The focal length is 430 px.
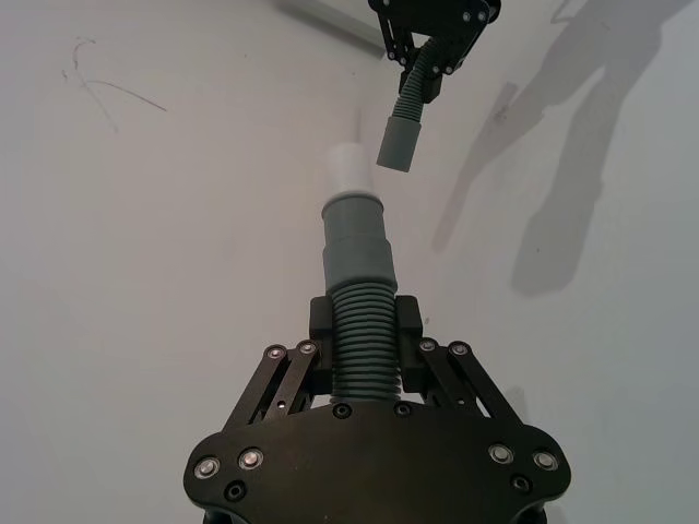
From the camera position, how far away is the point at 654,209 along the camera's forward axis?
20.7 centimetres

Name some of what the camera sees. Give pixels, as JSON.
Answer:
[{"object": "socket cuff", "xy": [399, 141]}]

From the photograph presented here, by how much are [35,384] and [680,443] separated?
41.7 cm

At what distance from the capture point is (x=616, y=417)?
0.187 metres

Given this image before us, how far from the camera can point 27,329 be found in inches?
13.85

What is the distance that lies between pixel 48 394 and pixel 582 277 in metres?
0.394

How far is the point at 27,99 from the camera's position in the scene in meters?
0.429

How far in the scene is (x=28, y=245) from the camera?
0.379m

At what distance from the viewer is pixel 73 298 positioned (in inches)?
14.76

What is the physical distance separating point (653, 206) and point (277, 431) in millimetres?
207

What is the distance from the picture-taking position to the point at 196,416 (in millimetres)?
376

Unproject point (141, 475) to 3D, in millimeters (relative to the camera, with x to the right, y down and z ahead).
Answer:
(-167, 170, 343)

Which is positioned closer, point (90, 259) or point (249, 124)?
point (90, 259)

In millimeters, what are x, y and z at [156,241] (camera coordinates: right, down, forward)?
(-195, -23, 436)

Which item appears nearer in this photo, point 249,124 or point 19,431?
point 19,431

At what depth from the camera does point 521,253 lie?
0.886 ft

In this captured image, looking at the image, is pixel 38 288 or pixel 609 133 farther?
pixel 38 288

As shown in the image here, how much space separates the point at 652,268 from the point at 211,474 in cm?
20.5
